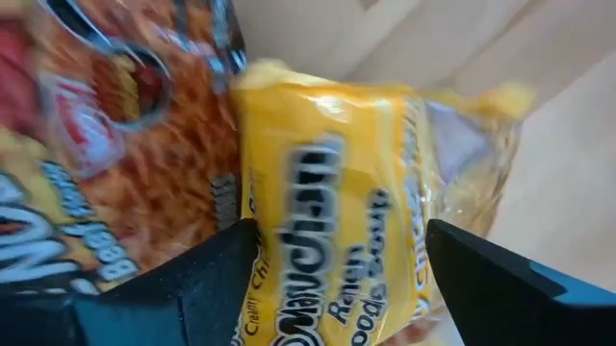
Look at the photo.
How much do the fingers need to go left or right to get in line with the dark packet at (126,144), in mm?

62 mm left.

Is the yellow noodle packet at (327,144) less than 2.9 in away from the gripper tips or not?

Yes.

